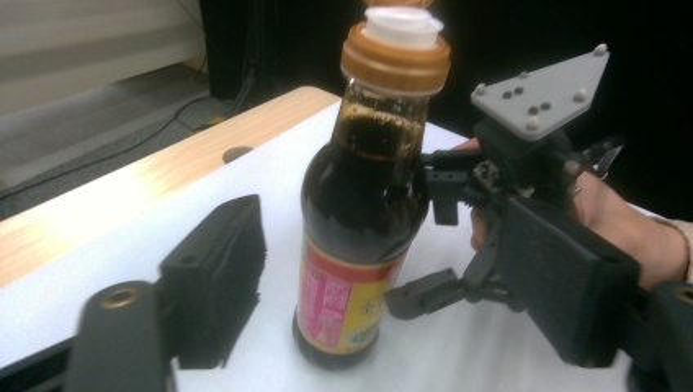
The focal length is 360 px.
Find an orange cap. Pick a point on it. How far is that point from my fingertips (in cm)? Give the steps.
Where the fingertips would meet: at (376, 219), depth ~ 11.4 cm
Orange cap: at (406, 69), depth ~ 12.2 cm
Ahead = object depth - fingertip depth = 12.2 - 11.4 = 0.8 cm
Right of the fingertips ~ 1.1 cm
Down from the fingertips ~ -5.1 cm
Total distance = sqrt(ahead**2 + right**2 + down**2) = sqrt(0.8**2 + 1.1**2 + (-5.1)**2) = 5.3 cm
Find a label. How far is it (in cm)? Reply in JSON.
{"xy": [345, 288], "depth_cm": 18.8}
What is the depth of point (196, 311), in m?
0.067
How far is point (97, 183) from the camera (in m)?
0.397
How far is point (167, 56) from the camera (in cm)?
151.7
